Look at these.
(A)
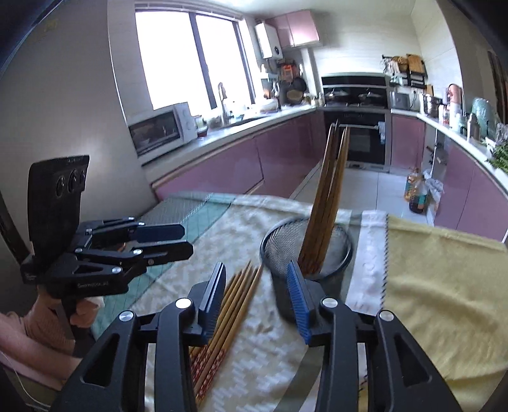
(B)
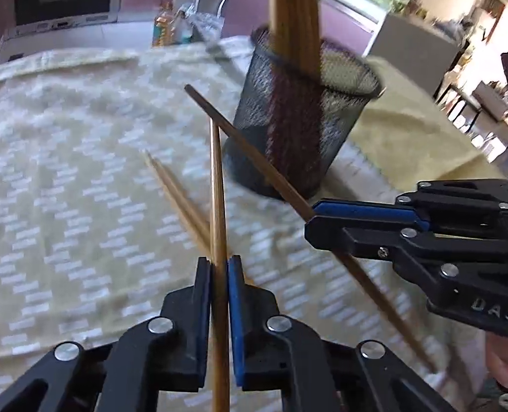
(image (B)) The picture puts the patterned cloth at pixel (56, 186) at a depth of 16.9 cm.
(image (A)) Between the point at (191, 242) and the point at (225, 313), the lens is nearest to the point at (225, 313).
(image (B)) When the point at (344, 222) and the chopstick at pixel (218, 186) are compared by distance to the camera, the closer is the point at (344, 222).
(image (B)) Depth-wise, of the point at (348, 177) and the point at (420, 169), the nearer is the point at (348, 177).
